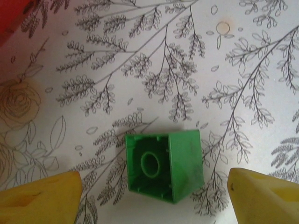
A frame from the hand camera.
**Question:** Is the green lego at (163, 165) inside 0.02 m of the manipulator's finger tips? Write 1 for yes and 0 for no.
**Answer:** 1

